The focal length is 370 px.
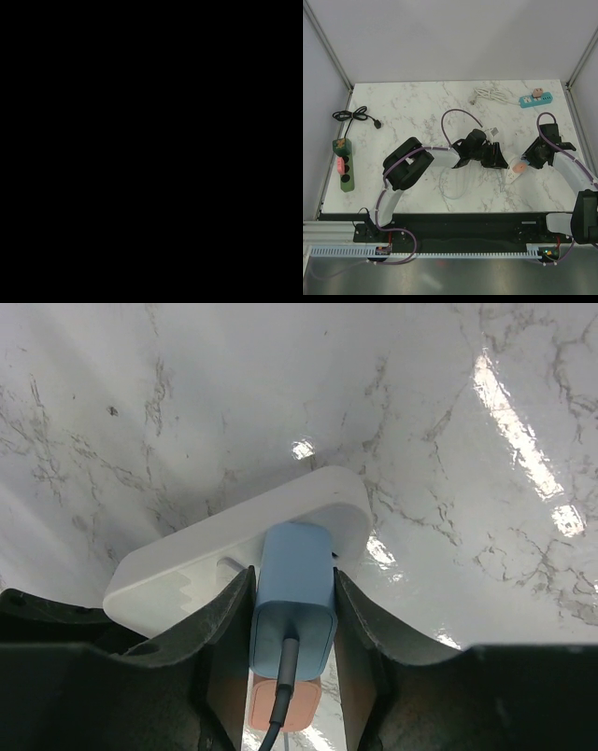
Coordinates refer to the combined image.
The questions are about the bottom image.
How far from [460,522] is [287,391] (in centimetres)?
10.2

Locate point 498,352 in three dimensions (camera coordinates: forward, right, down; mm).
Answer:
(139, 77, -67)

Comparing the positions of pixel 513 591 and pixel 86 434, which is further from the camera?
pixel 86 434

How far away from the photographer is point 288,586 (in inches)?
4.79

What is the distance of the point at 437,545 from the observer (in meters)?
0.182

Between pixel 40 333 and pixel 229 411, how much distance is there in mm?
117

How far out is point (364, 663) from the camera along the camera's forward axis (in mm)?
75

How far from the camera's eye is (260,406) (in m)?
0.178

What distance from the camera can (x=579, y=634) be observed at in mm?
180

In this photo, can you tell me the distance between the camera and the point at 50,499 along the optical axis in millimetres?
257

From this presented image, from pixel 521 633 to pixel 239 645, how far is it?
160 mm

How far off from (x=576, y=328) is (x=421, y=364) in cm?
5.2

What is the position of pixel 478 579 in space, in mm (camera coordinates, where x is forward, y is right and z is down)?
(183, 92, 26)

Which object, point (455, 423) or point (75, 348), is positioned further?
point (75, 348)

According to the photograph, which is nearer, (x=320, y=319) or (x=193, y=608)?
(x=320, y=319)

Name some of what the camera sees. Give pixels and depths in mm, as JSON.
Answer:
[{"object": "pink plug", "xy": [303, 706], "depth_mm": 157}, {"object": "light blue plug", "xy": [294, 584], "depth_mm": 122}, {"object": "socket strip", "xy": [216, 559], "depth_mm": 158}]

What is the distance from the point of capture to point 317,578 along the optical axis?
0.126 meters

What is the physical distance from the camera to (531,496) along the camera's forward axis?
158mm
